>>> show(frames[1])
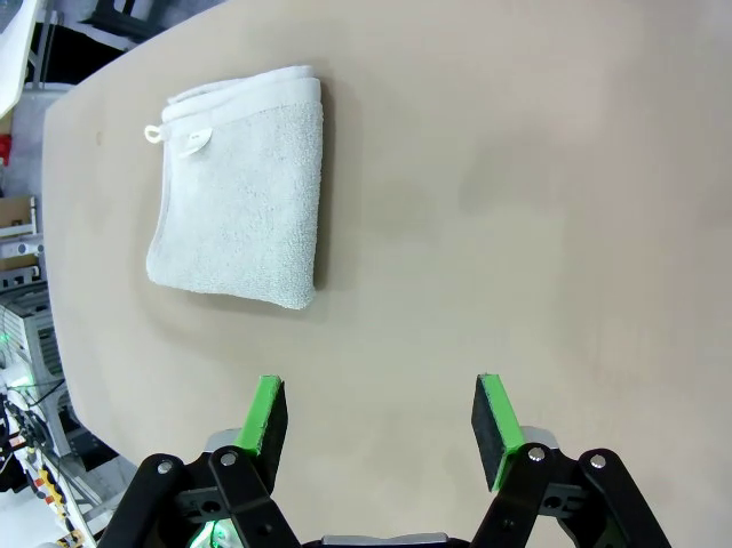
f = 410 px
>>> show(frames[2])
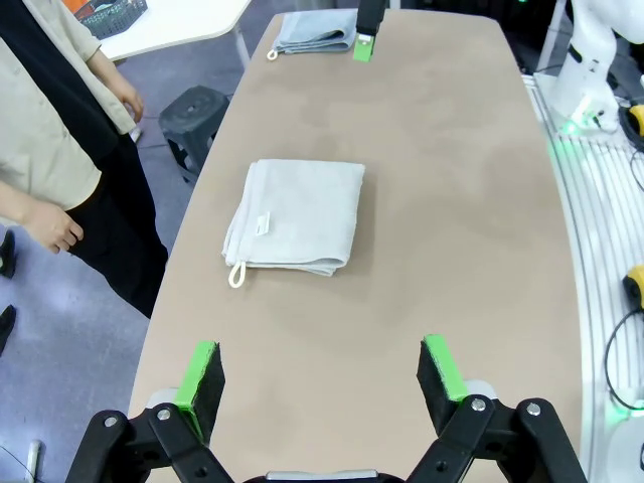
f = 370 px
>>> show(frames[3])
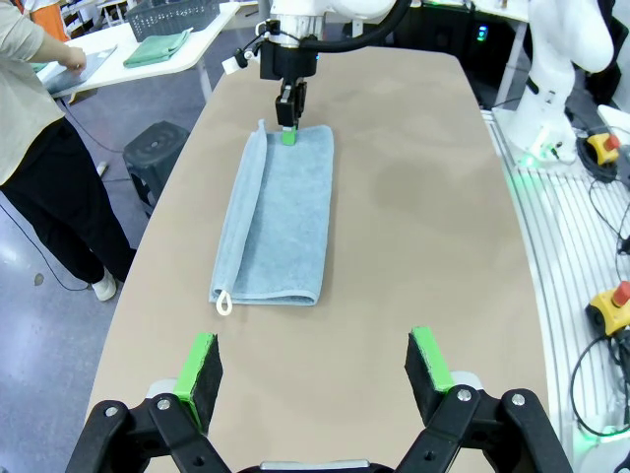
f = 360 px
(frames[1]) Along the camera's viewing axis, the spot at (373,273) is 29.6 centimetres out.
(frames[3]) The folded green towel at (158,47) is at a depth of 88.3 centimetres.
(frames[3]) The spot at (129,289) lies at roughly 48.0 centimetres from the camera.
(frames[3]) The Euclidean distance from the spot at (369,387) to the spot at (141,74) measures 100.6 centimetres.
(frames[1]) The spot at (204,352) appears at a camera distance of 39.9 centimetres.
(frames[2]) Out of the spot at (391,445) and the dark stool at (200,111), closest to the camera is the spot at (391,445).
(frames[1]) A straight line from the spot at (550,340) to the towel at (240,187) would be 25.5 centimetres long.
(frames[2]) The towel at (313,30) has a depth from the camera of 73.7 centimetres.
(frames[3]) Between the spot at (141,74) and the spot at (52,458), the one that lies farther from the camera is the spot at (52,458).
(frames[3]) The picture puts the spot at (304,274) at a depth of 47.0 centimetres.
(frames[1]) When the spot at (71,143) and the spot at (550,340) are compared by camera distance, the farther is the spot at (71,143).
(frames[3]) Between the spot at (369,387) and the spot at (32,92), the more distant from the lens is the spot at (32,92).
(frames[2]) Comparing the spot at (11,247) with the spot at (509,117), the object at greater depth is the spot at (11,247).
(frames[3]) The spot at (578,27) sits 46.1 centimetres from the camera.
